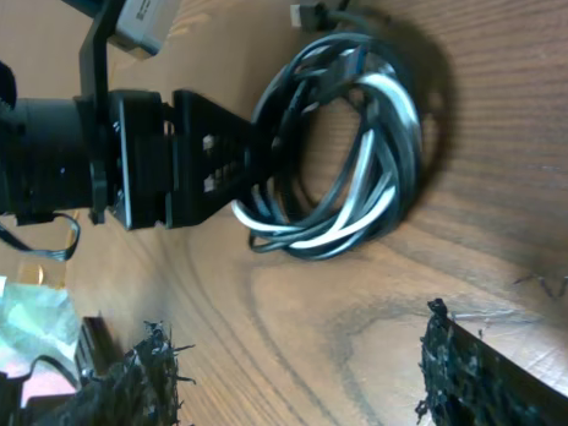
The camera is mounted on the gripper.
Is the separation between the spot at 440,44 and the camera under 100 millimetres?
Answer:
no
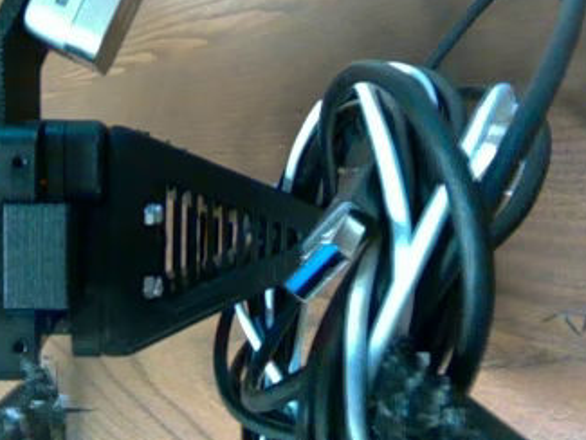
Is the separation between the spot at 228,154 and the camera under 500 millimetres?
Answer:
yes
